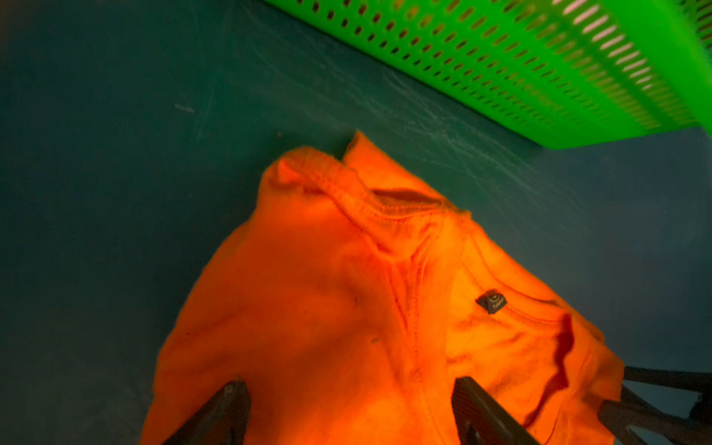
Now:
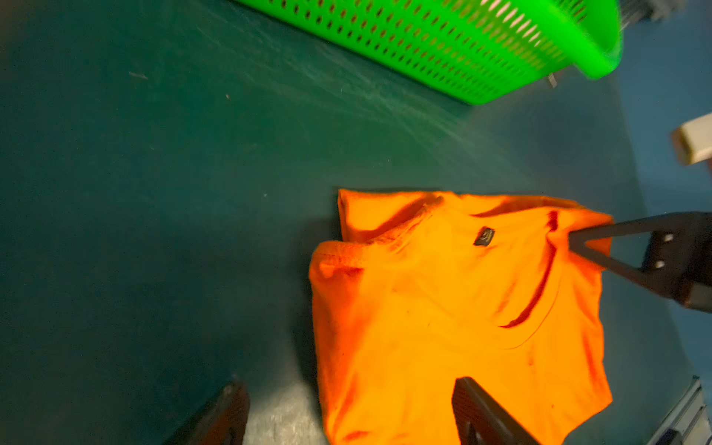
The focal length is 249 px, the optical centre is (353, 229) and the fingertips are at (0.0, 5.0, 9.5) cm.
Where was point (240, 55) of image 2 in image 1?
[300, 85]
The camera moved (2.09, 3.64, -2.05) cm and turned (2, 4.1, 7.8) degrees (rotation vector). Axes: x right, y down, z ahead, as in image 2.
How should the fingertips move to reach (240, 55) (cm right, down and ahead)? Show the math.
Match in image 1: (300, 85)
Lens distortion: small
Without the rotation = (300, 85) rotated by (-2, -4.1, -7.8) degrees = (264, 103)
Disparity in y = 103 − 55 = 48 px
Pixels from centre = 103 − 229 = -126 px
Depth = (focal length × move down − pixels from centre × move ahead) ÷ disparity = (249 × 3.64 − (-126) × (-2.05)) ÷ 48 = (906.36 − 258.3) ÷ 48 = 648.06 ÷ 48 = 13.5 cm
Right of the camera ≈ -6.1 cm
Down from the camera ≈ -8.9 cm
From the fingertips = (right, down, depth) − fingertips = (-6.1, -8.9, 13.5) − (0.0, 5.0, 9.5) = (-6.1, -13.9, 4.0) cm
Would closing now pinch that exact spot? no
